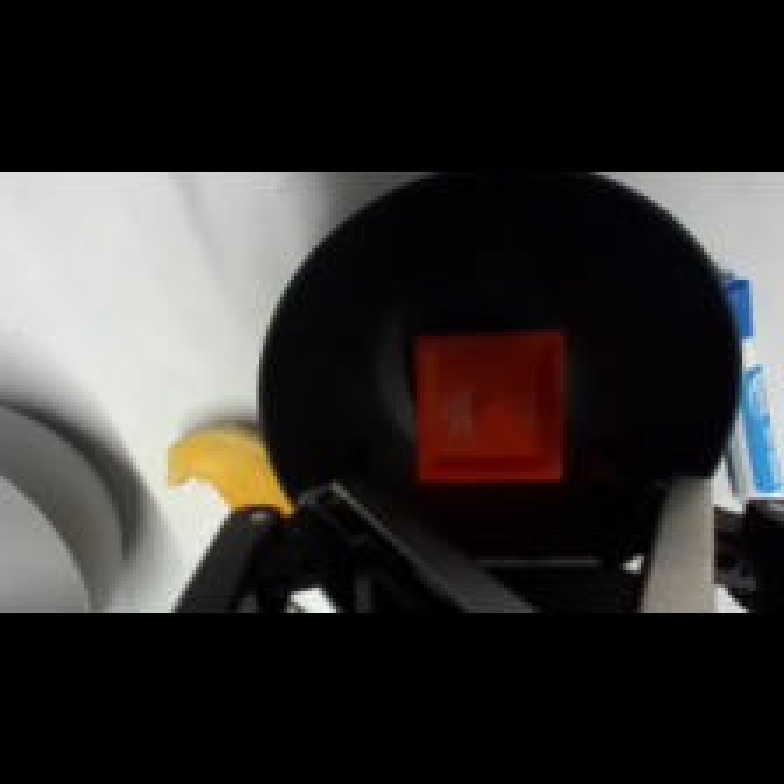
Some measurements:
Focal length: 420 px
the red cube at <491, 407> z distance from camera:
16.5 centimetres
the red cube at <491, 407> span across:
5.5 centimetres
lens-to-black bowl at <334, 351> distance:
18.3 centimetres
